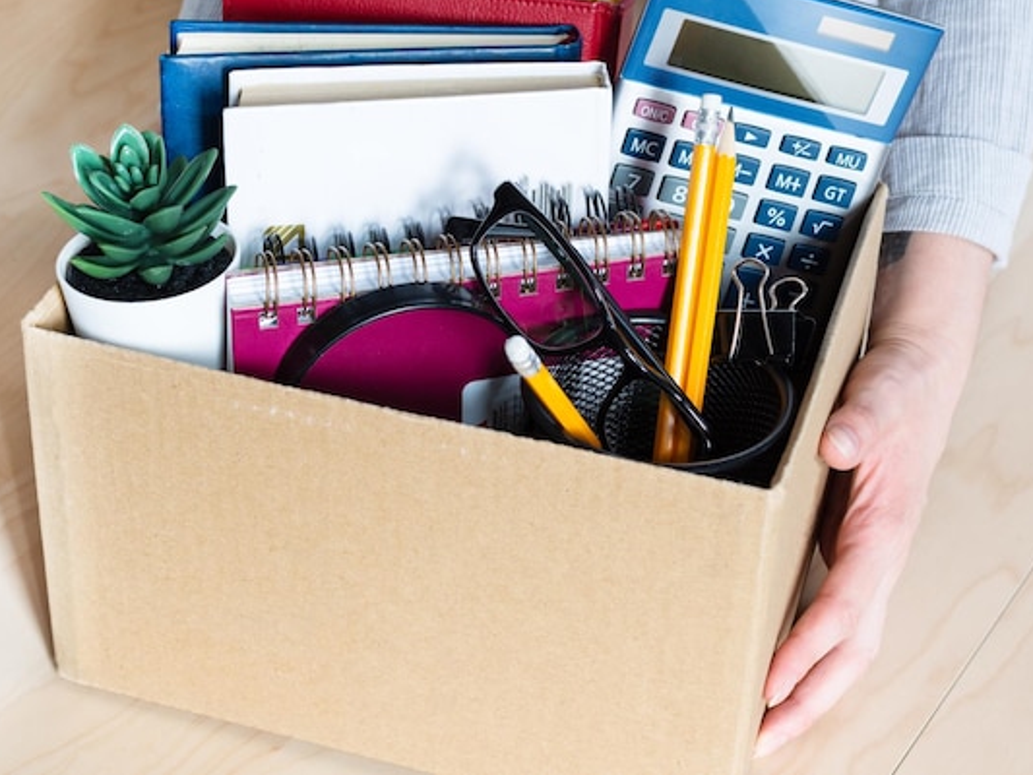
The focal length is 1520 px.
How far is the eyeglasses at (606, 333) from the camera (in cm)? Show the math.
Opposite edges: (502, 181), (705, 451)
Actual size across the view ~ 14.5 cm
Size in pixels = sqrt((705 - 502)**2 + (451 - 181)**2) = 338 px
Depth = focal length * actual size / size in pixels = 1520 * 14.5 / 338 = 65.2 cm
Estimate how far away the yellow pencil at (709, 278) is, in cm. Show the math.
Opposite edges: (729, 111), (692, 401)
Actual size across the view ~ 12.5 cm
Size in pixels = sqrt((729 - 692)**2 + (401 - 111)**2) = 292 px
Depth = focal length * actual size / size in pixels = 1520 * 12.5 / 292 = 65.1 cm
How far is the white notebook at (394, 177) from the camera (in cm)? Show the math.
Opposite edges: (224, 167), (611, 160)
Actual size across the view ~ 17.3 cm
Size in pixels = sqrt((611 - 224)**2 + (167 - 160)**2) = 387 px
Depth = focal length * actual size / size in pixels = 1520 * 17.3 / 387 = 67.9 cm
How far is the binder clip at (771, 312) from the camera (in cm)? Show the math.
Opposite edges: (760, 259), (760, 361)
Actual size across the view ~ 4.5 cm
Size in pixels = 361 - 259 = 102 px
Depth = focal length * actual size / size in pixels = 1520 * 4.5 / 102 = 67.1 cm
